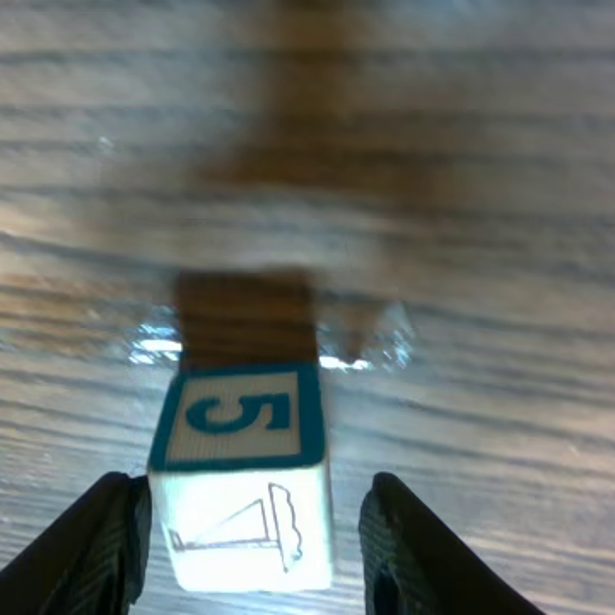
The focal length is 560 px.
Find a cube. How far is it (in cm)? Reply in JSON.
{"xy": [240, 467], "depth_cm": 8.7}
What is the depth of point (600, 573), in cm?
13.3
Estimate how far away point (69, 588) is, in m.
0.064
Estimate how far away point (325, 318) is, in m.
0.108
